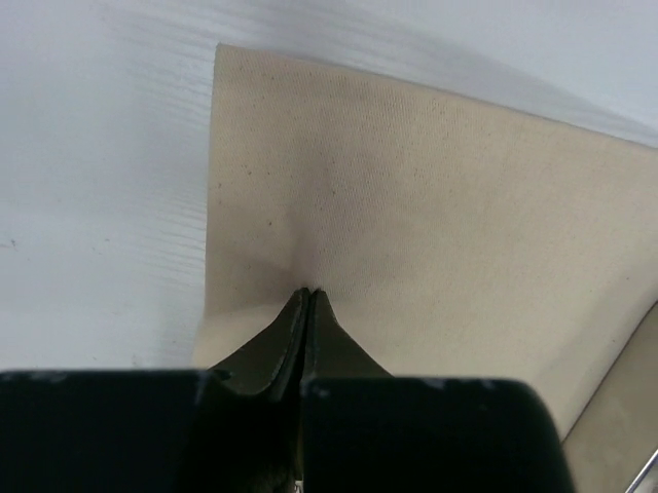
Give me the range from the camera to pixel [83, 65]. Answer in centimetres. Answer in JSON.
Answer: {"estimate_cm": 14.4}
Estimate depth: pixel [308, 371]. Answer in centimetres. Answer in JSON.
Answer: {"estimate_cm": 7.7}
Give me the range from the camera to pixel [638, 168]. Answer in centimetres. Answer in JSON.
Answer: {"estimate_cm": 16.5}
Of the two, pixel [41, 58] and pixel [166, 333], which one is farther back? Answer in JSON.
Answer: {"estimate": "pixel [166, 333]"}
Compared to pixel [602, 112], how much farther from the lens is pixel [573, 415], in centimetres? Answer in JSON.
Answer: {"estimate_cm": 5.7}
